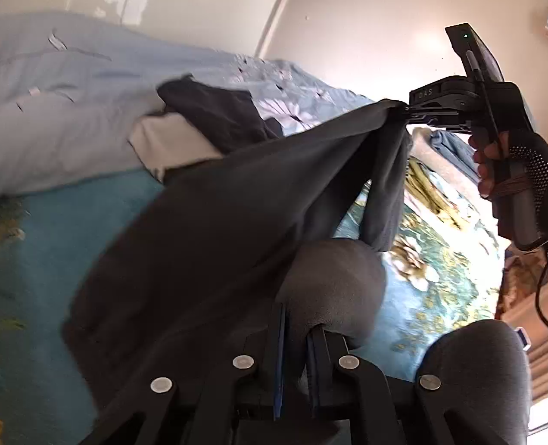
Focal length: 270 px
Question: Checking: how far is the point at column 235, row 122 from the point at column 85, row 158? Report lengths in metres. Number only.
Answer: 0.314

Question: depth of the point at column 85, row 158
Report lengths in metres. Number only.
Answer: 0.385

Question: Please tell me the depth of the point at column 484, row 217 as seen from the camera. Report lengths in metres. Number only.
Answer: 0.534

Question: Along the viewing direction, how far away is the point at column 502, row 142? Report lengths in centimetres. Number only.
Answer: 14.7

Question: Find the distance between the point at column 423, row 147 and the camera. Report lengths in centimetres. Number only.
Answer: 57.1

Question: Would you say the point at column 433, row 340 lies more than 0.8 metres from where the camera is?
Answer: no

